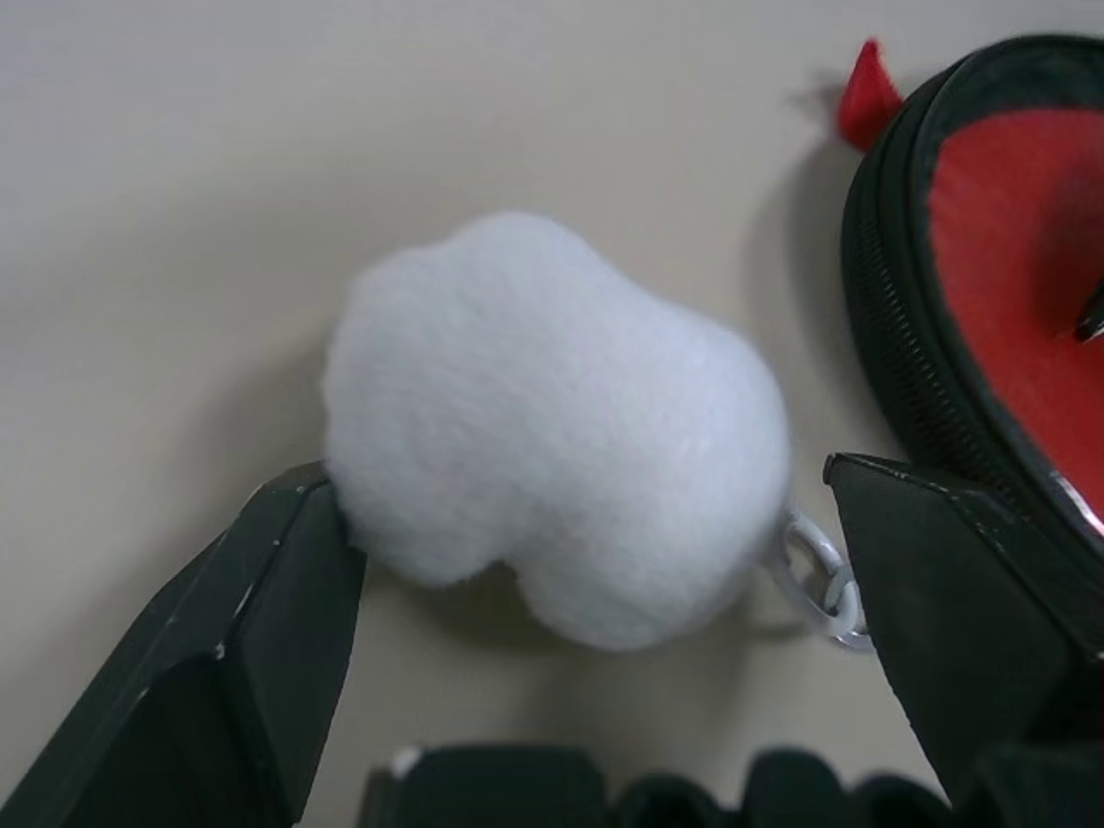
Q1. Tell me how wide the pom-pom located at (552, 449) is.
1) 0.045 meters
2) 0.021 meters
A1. 1) 0.045 meters

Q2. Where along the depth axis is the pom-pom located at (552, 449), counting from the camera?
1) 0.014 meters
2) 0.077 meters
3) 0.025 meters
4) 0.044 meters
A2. 2) 0.077 meters

